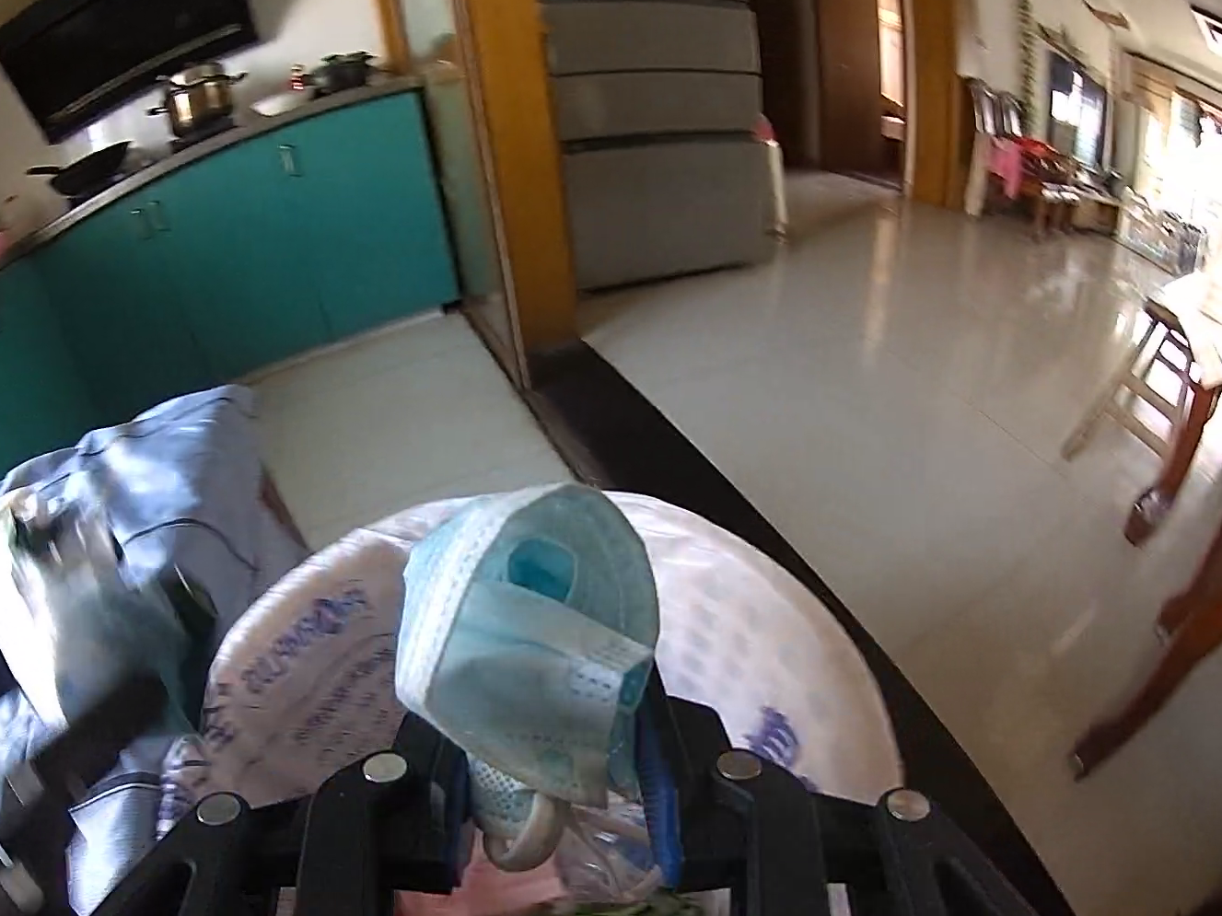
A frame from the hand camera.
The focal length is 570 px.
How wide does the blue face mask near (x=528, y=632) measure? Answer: The blue face mask near (x=528, y=632) is approximately 1.6 inches in width.
